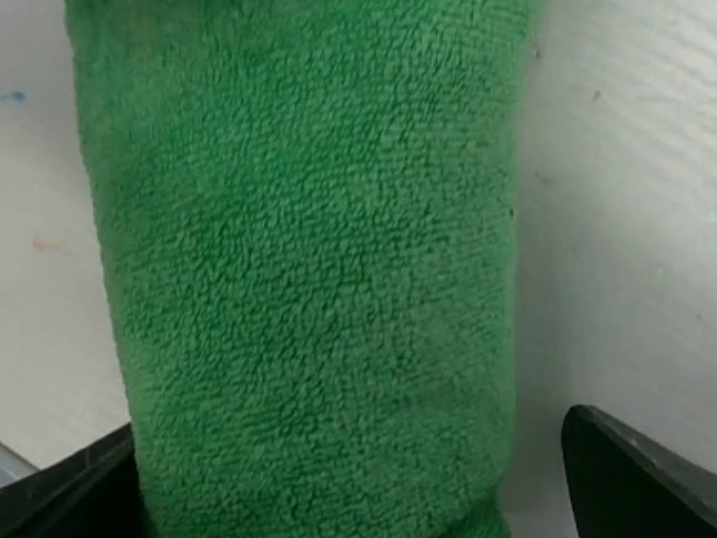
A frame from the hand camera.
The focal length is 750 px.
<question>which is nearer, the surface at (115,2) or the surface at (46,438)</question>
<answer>surface at (115,2)</answer>
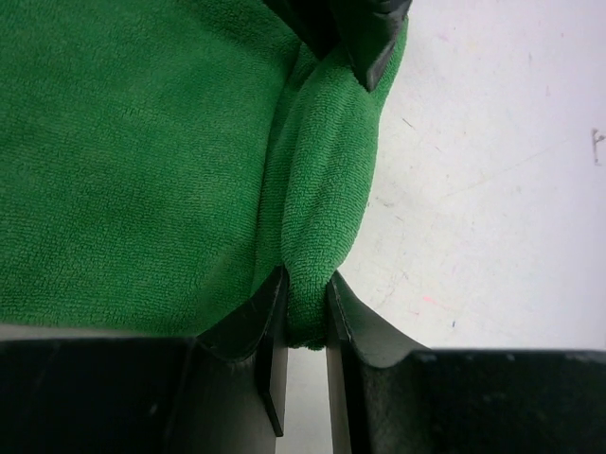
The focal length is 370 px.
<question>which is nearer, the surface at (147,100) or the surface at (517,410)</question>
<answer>surface at (517,410)</answer>
